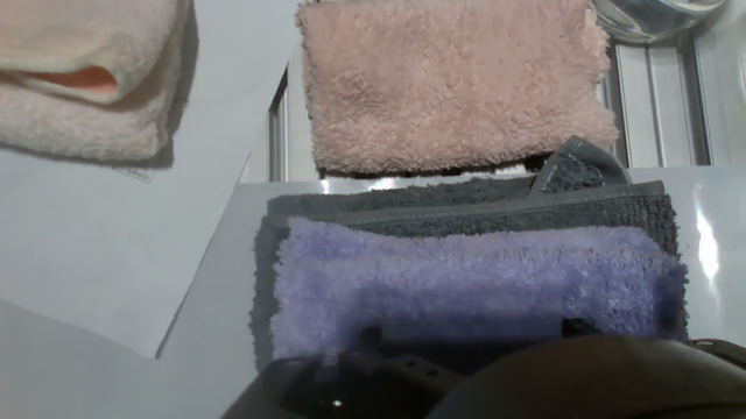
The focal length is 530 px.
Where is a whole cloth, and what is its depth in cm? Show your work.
Pixel: (491, 286)
Opposite edges: (277, 288), (685, 281)
Size in the image = √((685 - 277)² + (288 - 281)²) = 408 px
Physical size ≈ 14.7 cm
Depth = focal length × physical size / size in the image = 530 × 14.7 / 408 = 19.1 cm
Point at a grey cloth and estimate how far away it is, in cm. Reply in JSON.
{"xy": [483, 205], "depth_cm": 23.5}
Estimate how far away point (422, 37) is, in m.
0.25
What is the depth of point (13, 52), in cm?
23.0
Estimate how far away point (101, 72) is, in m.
0.23
